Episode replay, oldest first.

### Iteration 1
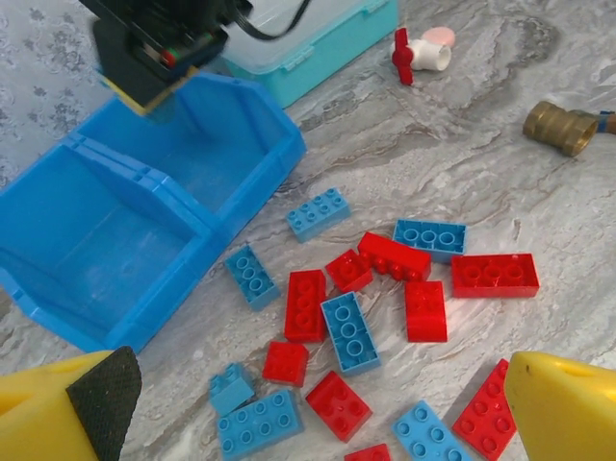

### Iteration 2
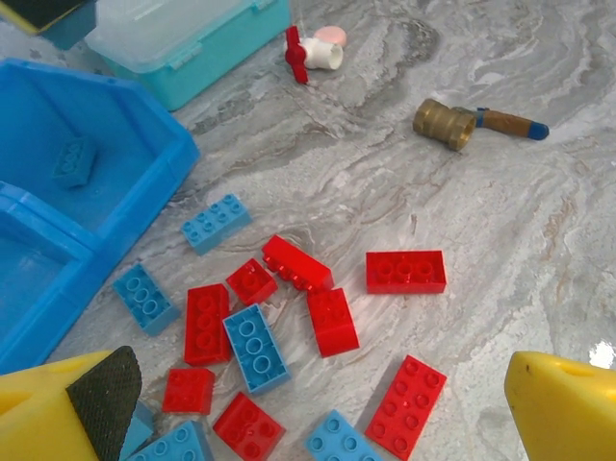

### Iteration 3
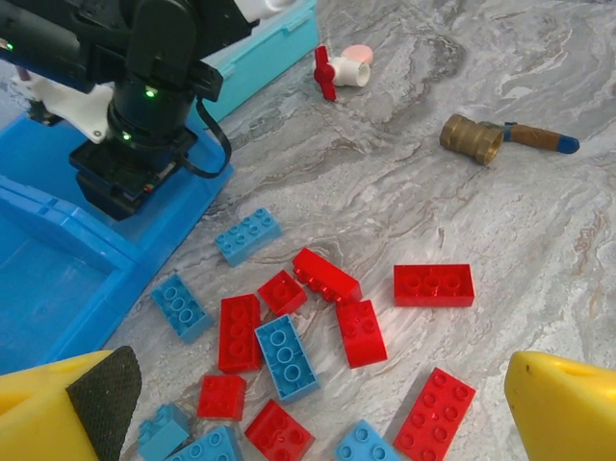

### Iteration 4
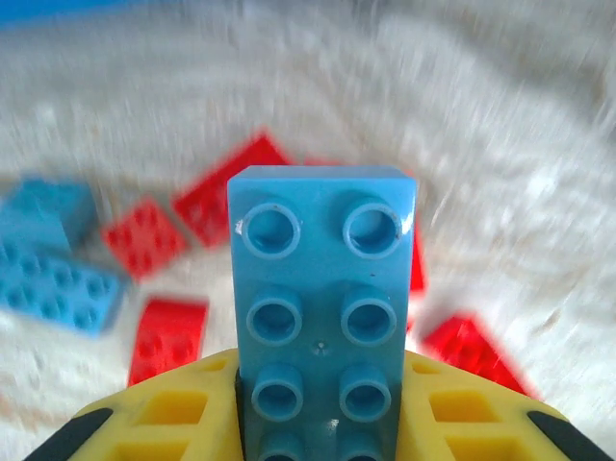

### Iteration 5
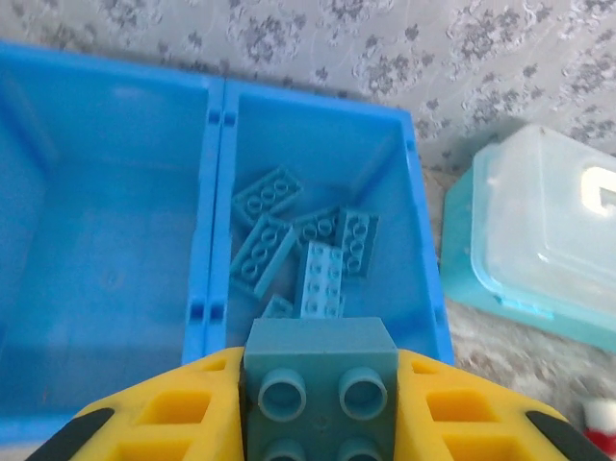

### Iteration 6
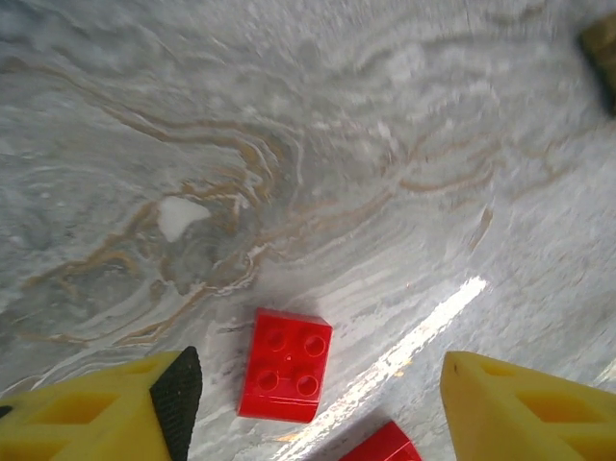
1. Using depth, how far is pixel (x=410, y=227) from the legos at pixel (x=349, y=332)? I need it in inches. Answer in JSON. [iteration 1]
{"value_in": 5}
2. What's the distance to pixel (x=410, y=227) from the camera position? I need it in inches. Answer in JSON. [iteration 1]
{"value_in": 14}
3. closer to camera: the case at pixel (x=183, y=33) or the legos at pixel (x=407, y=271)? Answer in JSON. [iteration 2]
{"value": "legos"}
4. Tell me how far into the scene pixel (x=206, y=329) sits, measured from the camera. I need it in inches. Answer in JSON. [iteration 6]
{"value_in": 7}
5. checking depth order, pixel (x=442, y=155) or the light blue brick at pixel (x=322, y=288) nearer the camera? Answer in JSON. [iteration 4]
{"value": "light blue brick at pixel (x=322, y=288)"}
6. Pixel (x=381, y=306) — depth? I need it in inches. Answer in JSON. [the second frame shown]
{"value_in": 13}
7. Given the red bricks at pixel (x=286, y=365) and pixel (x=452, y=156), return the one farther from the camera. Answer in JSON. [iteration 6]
{"value": "pixel (x=452, y=156)"}
